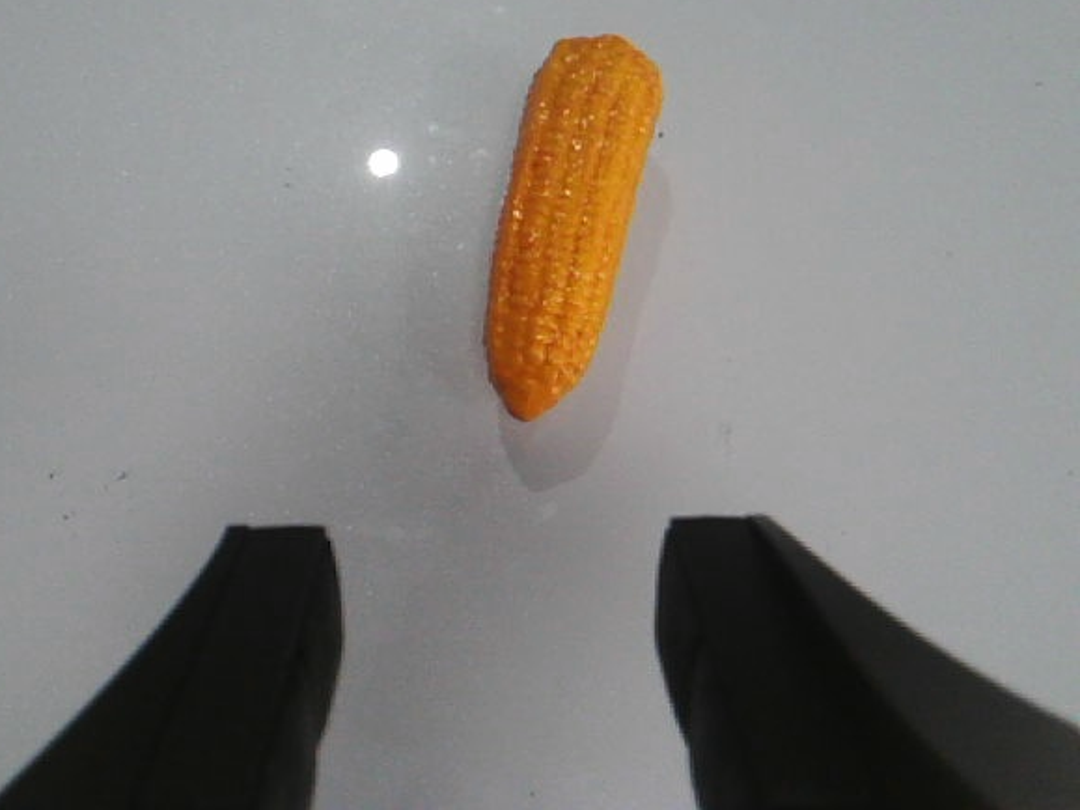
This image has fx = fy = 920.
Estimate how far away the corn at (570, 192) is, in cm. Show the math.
Physical span ≈ 13.4 cm
Opposite edges: (513, 415), (611, 35)
Span in pixels = sqrt((611 - 513)^2 + (415 - 35)^2) = 392 px
Depth = focal length * physical span / span in pixels = 920 * 13.4 / 392 = 31.4 cm
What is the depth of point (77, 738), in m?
0.074
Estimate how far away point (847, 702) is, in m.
0.078
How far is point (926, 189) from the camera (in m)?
0.337
